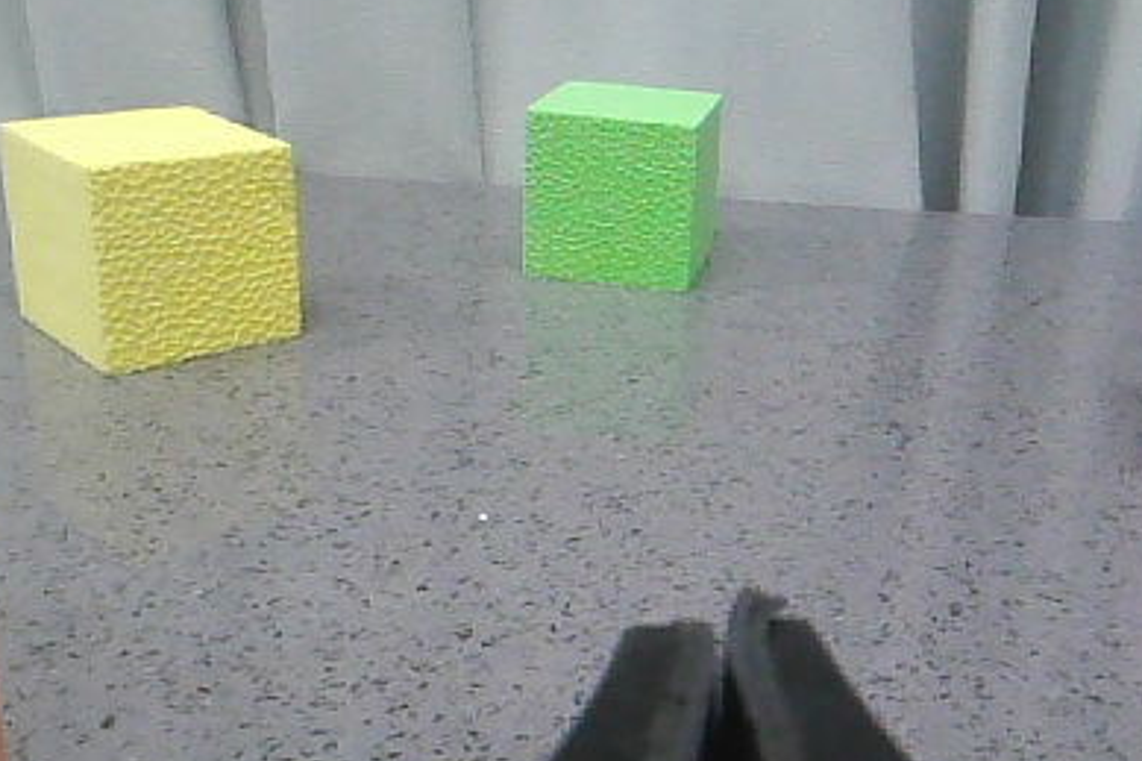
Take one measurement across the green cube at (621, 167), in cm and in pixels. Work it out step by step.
Actual size ≈ 7.3 cm
Endpoints: (615, 283), (626, 86)
Size in pixels = √((626 − 615)² + (283 − 86)²) = 197 px
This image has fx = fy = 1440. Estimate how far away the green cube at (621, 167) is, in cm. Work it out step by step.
Depth = focal length × actual size / size in pixels = 1440 × 7.3 / 197 = 53.4 cm
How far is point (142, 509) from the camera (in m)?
0.335
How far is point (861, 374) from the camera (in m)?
0.447
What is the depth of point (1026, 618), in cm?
31.4
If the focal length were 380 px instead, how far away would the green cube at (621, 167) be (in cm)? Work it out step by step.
Depth = focal length × actual size / size in pixels = 380 × 7.3 / 197 = 14.1 cm
